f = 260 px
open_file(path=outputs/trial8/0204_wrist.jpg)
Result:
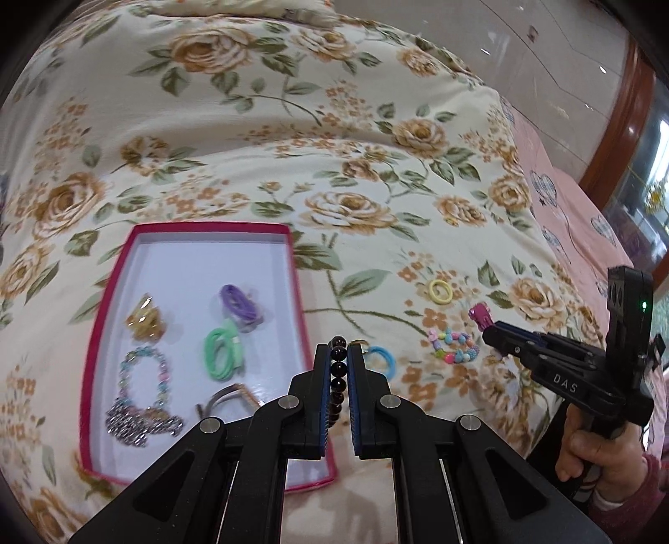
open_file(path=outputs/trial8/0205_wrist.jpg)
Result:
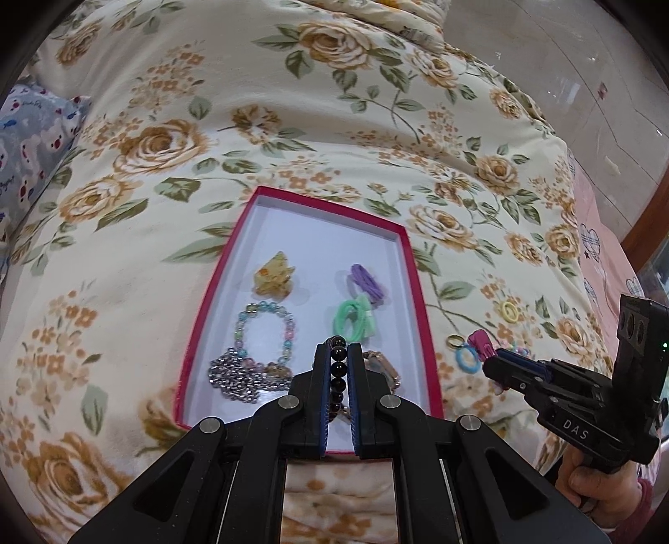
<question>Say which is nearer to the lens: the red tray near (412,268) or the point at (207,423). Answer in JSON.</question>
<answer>{"value": "point at (207,423)"}</answer>
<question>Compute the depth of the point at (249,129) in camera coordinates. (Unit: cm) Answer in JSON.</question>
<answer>{"value_cm": 40.8}</answer>
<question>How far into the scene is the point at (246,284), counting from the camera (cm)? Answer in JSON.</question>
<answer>{"value_cm": 24.5}</answer>
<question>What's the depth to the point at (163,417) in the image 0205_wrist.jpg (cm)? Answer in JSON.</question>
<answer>{"value_cm": 14.6}</answer>
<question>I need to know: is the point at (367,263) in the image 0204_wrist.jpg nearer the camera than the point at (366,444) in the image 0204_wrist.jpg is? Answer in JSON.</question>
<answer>{"value": false}</answer>
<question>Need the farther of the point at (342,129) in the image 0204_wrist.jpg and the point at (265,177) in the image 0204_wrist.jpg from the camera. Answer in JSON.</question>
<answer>{"value": "point at (342,129) in the image 0204_wrist.jpg"}</answer>
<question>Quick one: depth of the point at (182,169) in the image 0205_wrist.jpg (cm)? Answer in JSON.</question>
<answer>{"value_cm": 34.1}</answer>
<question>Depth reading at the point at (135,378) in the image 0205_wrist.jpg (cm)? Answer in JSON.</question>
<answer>{"value_cm": 15.9}</answer>
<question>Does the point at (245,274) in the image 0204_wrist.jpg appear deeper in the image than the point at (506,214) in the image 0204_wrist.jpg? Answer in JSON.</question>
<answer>{"value": false}</answer>
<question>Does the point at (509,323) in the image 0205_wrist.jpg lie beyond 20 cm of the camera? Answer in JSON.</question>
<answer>{"value": true}</answer>
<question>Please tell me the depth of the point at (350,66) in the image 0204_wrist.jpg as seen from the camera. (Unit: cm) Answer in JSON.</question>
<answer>{"value_cm": 44.4}</answer>
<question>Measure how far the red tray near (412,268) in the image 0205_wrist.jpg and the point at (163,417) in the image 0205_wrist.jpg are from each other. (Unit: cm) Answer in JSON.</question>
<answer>{"value_cm": 30.4}</answer>
